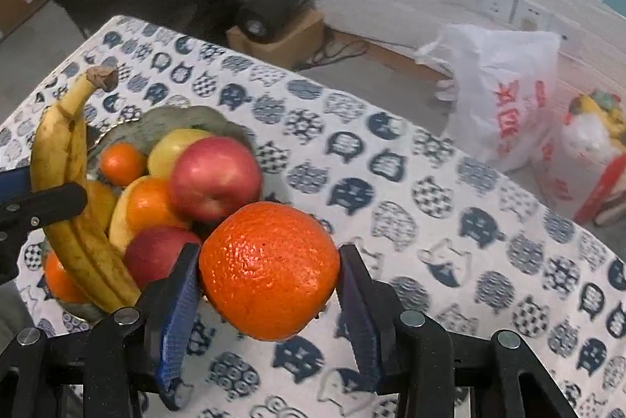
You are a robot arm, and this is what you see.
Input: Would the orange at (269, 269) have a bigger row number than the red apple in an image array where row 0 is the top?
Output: yes
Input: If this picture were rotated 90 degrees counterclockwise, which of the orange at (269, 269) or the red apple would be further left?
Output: the red apple
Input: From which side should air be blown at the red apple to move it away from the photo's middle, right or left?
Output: right
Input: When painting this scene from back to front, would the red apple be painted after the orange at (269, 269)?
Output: no
